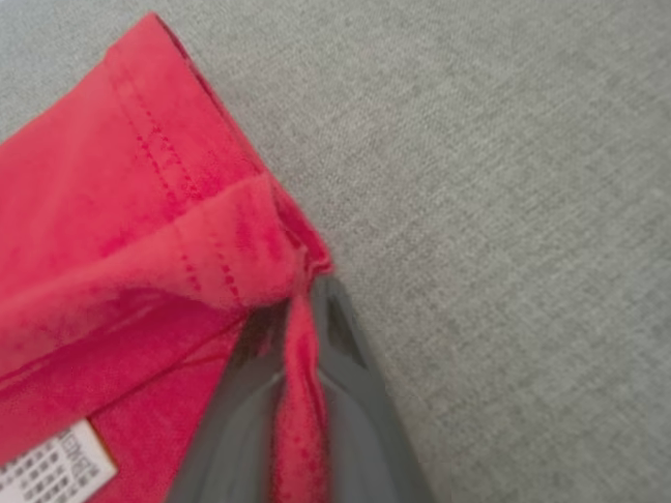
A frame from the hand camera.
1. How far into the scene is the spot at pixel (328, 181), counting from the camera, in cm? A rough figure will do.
10
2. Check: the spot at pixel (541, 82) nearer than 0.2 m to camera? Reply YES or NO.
YES
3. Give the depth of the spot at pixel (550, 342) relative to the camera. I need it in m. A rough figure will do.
0.08
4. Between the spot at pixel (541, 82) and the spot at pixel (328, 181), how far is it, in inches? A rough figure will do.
2
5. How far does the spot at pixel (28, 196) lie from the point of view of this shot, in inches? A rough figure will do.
4
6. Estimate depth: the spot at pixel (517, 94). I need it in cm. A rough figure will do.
10
